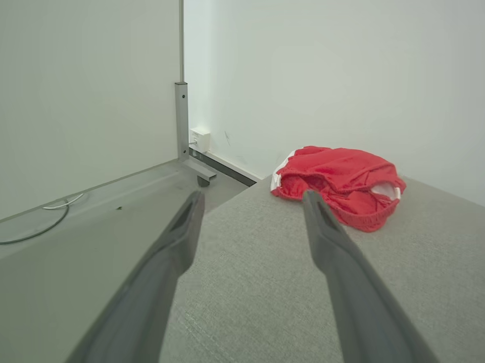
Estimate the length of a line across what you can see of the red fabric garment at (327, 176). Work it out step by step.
Actual span ≈ 18.0 cm
Opposite edges: (287, 159), (397, 205)
Apparent span = √((397 − 287)² + (205 − 159)²) = 119 px
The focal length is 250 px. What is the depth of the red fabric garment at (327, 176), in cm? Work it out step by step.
Distance = focal length × actual span ÷ apparent span = 250 × 18.0 ÷ 119 = 37.8 cm
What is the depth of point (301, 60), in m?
0.701
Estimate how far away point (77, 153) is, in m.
0.678
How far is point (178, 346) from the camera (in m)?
0.203
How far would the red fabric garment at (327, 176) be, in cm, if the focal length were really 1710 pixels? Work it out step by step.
Distance = focal length × actual span ÷ apparent span = 1710 × 18.0 ÷ 119 = 258.7 cm
